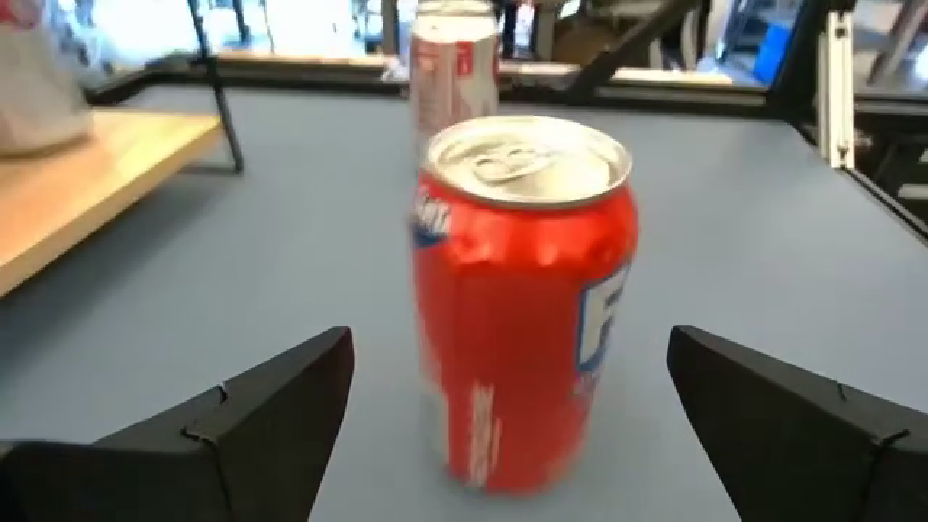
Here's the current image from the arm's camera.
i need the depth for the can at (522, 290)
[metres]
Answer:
0.115
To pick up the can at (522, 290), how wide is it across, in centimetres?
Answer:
5.6
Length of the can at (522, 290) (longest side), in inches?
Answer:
5.0
